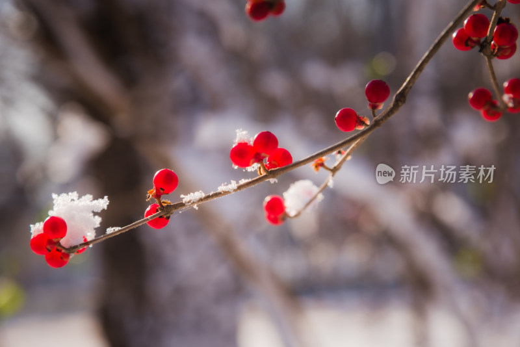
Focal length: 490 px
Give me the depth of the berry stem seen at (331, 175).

12.7 cm

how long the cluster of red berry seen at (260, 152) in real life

1.6 cm

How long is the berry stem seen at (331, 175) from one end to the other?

2.8 cm

